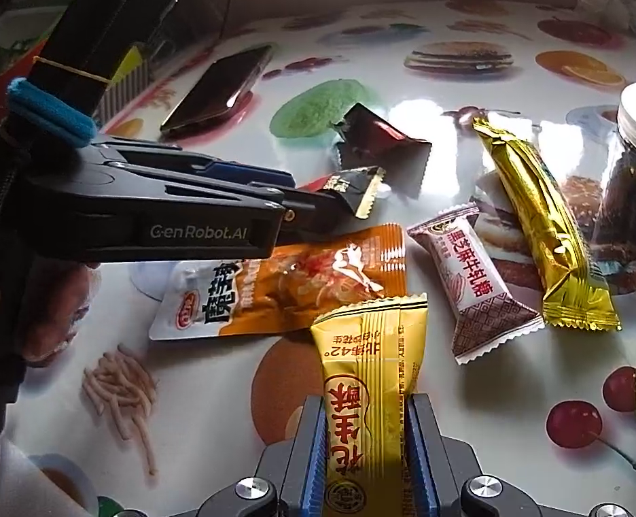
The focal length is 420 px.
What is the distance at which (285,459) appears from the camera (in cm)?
8.6

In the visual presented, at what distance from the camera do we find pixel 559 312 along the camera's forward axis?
12.7 cm

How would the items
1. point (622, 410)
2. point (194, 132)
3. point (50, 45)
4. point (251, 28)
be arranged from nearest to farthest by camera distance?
point (50, 45), point (622, 410), point (194, 132), point (251, 28)

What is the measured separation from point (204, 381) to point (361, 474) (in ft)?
0.311

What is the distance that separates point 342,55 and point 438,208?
0.252 metres

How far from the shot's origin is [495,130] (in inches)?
7.90

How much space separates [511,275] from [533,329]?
0.131 ft

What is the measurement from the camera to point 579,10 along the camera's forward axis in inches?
13.41

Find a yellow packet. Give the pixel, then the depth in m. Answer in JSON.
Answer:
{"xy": [367, 380], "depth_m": 0.110}

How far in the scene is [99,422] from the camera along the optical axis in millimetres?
172

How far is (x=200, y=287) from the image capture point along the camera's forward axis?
20.0cm

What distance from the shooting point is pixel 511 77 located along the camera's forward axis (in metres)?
0.275

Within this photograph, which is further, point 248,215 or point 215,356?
point 215,356

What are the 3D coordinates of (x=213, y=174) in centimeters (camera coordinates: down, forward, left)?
(-4.1, 19.7, 5.1)

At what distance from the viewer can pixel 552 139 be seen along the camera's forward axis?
8.42 inches

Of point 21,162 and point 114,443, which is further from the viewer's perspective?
point 114,443

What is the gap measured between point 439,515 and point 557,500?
6.9cm

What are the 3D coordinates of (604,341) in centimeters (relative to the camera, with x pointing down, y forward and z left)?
(3.0, 12.9, -10.8)
